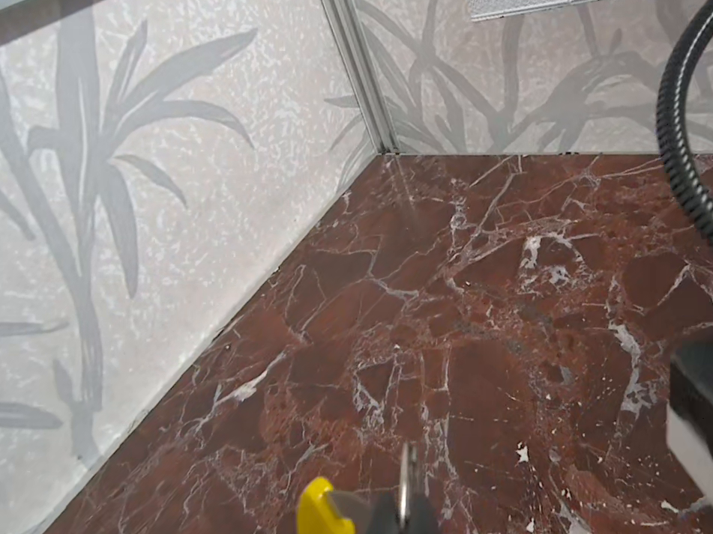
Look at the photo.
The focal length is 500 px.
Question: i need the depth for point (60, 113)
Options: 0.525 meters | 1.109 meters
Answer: 0.525 meters

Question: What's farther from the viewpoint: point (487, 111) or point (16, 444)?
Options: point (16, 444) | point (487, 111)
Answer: point (487, 111)

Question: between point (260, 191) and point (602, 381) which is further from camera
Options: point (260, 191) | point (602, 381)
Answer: point (260, 191)

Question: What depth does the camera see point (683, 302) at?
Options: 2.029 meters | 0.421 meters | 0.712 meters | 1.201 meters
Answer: 0.421 meters

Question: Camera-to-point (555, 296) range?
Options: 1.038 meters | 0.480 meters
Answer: 0.480 meters

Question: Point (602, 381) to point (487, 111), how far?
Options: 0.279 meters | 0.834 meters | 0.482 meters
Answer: 0.482 meters

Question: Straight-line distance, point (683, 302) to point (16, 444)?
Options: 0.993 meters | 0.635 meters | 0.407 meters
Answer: 0.635 meters

